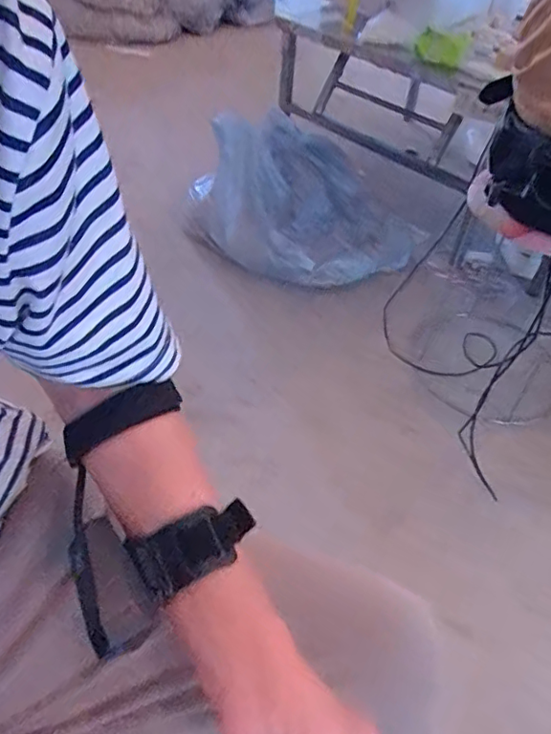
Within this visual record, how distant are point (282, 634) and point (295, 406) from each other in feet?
2.930

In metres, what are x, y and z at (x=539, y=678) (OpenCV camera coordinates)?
(0.394, 0.465, 0.824)

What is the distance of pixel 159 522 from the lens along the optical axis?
0.327m

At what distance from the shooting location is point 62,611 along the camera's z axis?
0.380 m

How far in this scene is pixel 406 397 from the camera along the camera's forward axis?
4.138 ft

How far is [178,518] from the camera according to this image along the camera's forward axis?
12.79 inches

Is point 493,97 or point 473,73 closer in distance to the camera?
point 493,97

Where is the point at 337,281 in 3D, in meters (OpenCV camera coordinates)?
(0.157, -0.217, 1.399)

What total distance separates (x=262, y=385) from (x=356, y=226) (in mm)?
518

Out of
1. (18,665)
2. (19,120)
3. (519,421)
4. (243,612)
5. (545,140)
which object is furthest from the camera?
(519,421)

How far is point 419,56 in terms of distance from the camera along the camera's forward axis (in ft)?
4.453

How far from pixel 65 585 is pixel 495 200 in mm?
808

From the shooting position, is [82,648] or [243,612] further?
[82,648]

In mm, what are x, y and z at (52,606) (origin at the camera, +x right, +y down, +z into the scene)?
(-154, 166, 381)

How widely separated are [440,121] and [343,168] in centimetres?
27.4

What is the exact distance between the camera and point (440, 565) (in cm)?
94.0

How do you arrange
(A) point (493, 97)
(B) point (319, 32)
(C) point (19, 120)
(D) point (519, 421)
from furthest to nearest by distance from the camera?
(B) point (319, 32)
(D) point (519, 421)
(A) point (493, 97)
(C) point (19, 120)

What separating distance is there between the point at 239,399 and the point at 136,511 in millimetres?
840

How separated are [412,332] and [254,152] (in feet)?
1.888

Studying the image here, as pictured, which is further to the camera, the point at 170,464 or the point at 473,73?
the point at 473,73

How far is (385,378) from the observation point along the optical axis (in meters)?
1.284

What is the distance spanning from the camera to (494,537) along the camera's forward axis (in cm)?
98.2

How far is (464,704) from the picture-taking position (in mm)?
819
